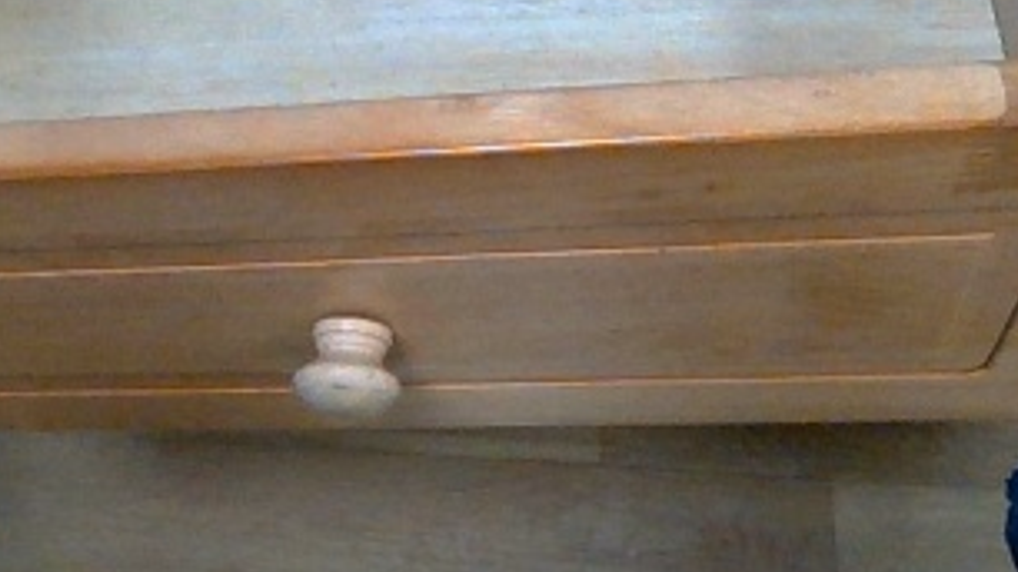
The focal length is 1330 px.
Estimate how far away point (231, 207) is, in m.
0.266
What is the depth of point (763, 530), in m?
0.586
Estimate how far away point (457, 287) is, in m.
0.289
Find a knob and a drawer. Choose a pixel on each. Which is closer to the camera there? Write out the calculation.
Knob: at (347, 364), depth ≈ 30.1 cm
Drawer: at (397, 134), depth ≈ 24.5 cm
Compare the depths: 24.5 < 30.1
Closer: drawer
